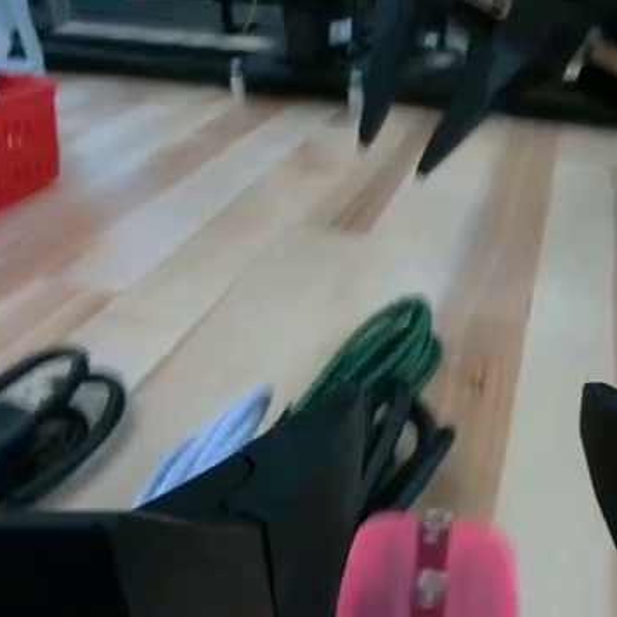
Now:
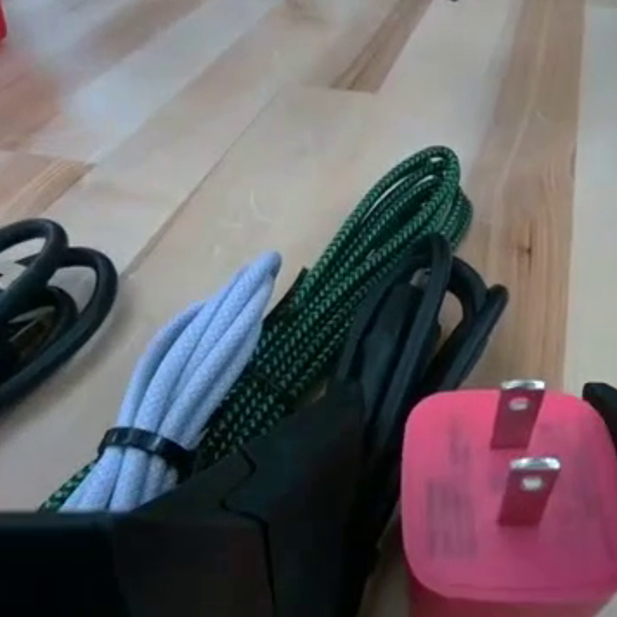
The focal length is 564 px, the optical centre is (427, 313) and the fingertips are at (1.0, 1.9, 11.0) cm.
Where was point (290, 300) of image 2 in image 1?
[277, 425]
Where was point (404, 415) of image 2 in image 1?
[356, 528]
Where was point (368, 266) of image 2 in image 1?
[349, 394]
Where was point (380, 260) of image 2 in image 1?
[359, 391]
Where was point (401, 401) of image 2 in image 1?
[359, 512]
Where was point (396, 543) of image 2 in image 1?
out of view
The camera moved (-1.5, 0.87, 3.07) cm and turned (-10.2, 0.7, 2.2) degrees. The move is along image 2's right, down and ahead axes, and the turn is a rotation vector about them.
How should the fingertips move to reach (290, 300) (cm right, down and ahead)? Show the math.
In image 1: (277, 425)
Lens distortion: small
Corrected for the turn = (277, 425) rotated by (10.2, -0.7, -2.2) degrees = (275, 329)
Parallax in y = 329 − 300 = 29 px
Pixels from centre = 329 − 313 = 16 px
Depth = (focal length × move down − pixels from centre × move ahead) ÷ parallax = (564 × 0.87 − 16 × 3.07) ÷ 29 = (490.68 − 49.12) ÷ 29 = 441.56 ÷ 29 = 15.2 cm
Right of the camera = (x − centre x) × depth ÷ focal length = (290 − 427) × 15.2 ÷ 564 = -3.7 cm
Down from the camera = (y − centre y) × depth ÷ focal length = (300 − 313) × 15.2 ÷ 564 = -0.4 cm
Offset = (right, down, depth) − fingertips = (-3.7, -0.4, 15.2) − (1.0, 1.9, 11.0) = (-4.7, -2.3, 4.2) cm
Between the fingers? no
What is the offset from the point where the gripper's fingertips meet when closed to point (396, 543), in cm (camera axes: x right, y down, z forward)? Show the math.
In image 1: out of view, so can't triangulate
Estimated depth ≈ 11.5 cm
Right of the camera = (x − centre x) × depth ÷ focal length = (396 − 427) × 11.5 ÷ 564 = -0.6 cm
Down from the camera = (y − centre y) × depth ÷ focal length = (543 − 313) × 11.5 ÷ 564 = 4.7 cm
Offset = (right, down, depth) − fingertips = (-0.6, 4.7, 11.5) − (1.0, 1.9, 11.0) = (-1.6, 2.8, 0.5) cm
Between the fingers? no
